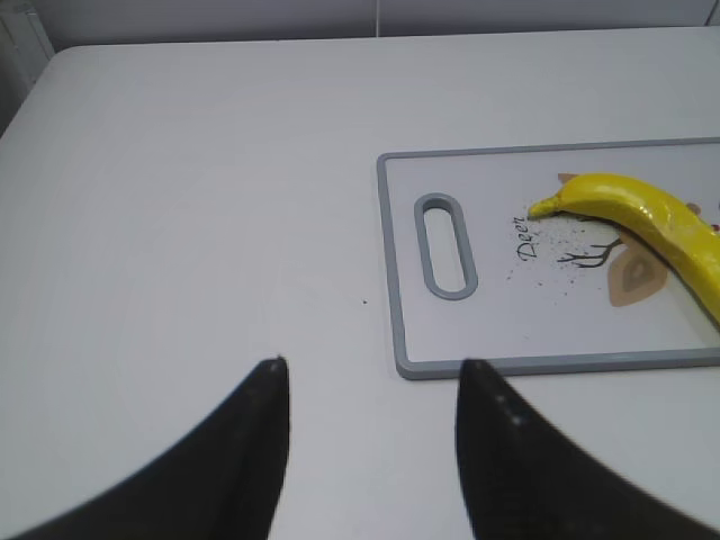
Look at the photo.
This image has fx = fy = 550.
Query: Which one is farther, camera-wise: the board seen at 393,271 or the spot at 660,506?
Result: The board seen at 393,271.
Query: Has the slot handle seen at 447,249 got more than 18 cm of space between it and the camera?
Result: Yes.
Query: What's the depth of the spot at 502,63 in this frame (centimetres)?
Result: 63.1 cm.
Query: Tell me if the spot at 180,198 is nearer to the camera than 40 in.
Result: Yes.
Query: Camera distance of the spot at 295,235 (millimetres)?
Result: 470 mm.
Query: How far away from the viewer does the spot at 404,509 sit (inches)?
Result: 12.8 in.
